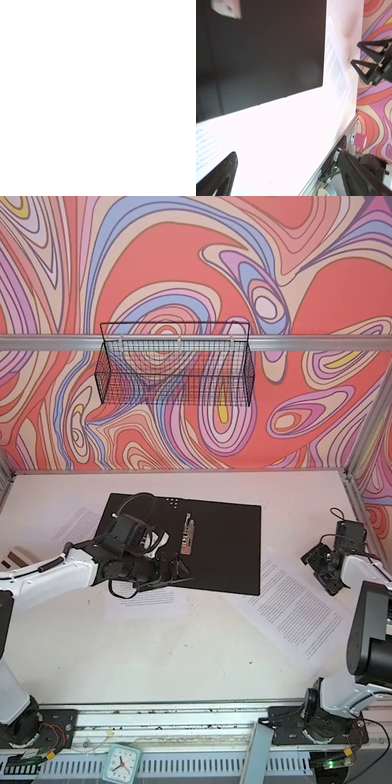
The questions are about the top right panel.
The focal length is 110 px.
Pixel column 384, row 130 lies at a distance from the folder at pixel column 231, row 59 of about 728 millimetres.
In this photo, of pixel column 384, row 130 and pixel column 325, row 42, the more distant one is pixel column 384, row 130.
Measured from the camera, the folder at pixel column 231, row 59 is 124 millimetres away.
